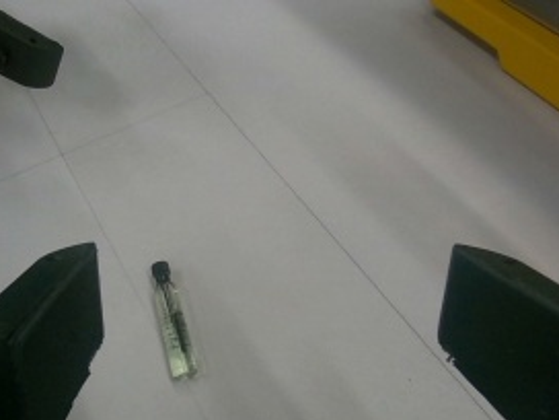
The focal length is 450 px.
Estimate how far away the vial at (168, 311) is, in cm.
19.5
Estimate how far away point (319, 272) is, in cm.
20.6
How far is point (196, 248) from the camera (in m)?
0.213
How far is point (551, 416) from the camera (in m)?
0.071
